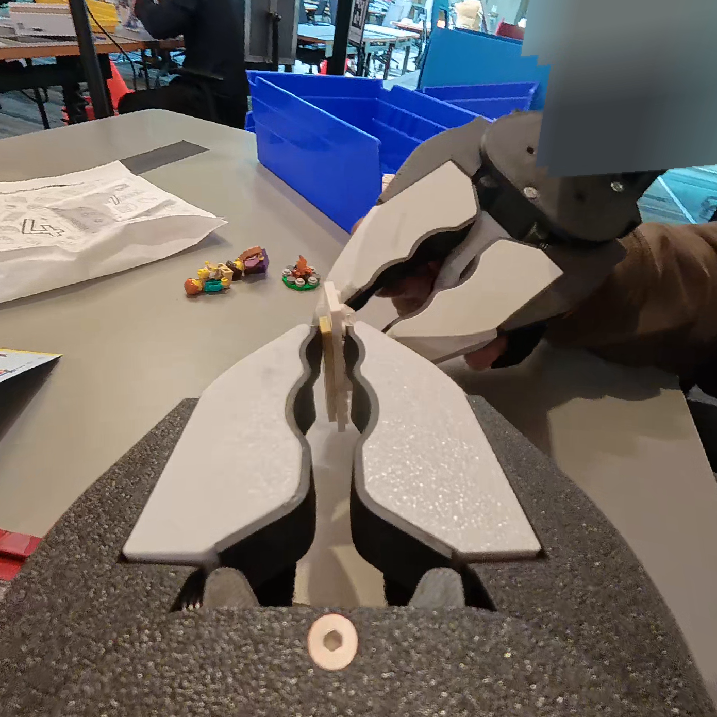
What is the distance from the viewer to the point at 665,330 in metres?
0.282

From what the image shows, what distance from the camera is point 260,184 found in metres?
0.508

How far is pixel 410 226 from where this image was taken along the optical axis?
0.163 meters

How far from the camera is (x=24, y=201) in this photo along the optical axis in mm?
376

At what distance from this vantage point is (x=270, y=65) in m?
1.677

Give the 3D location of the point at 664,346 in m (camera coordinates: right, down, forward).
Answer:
(0.209, -0.008, 0.297)

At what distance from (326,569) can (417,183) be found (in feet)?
0.555

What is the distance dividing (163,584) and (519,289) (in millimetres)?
148

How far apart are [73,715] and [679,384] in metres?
0.382

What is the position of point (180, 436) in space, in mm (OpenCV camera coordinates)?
(-36, 16, 82)

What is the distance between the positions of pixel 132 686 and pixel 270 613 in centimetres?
1.6

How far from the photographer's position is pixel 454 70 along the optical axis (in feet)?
2.715

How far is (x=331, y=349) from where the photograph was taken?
5.22 inches

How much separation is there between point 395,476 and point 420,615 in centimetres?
2.6

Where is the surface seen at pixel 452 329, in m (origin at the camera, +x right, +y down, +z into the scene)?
(0.034, -0.011, 0.151)

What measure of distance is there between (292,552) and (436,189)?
149 millimetres

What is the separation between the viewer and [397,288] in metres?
0.198

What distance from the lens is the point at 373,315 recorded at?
0.335 meters
